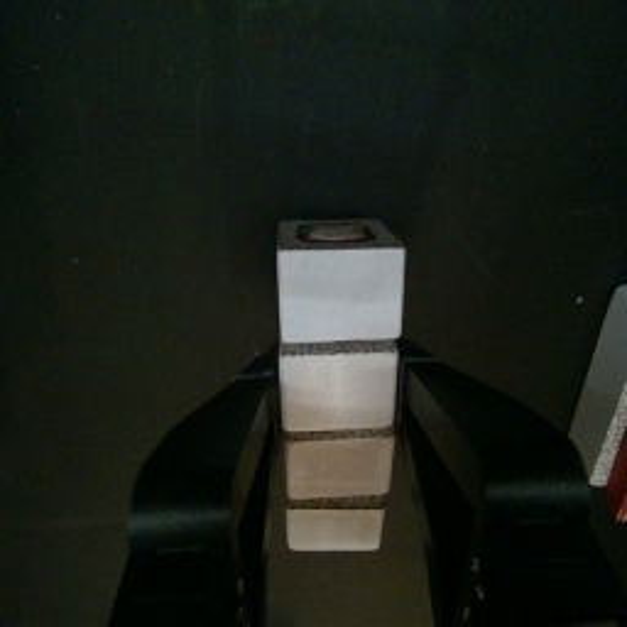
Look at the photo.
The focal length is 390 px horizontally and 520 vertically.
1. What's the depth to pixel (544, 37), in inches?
5.7 in
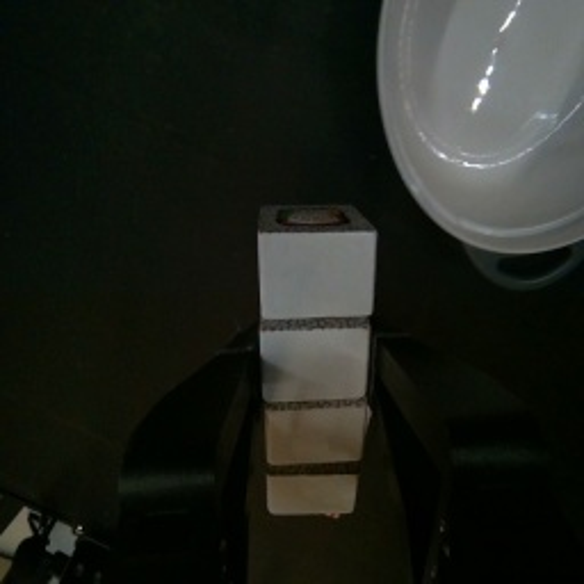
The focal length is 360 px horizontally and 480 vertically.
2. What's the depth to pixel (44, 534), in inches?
17.2 in
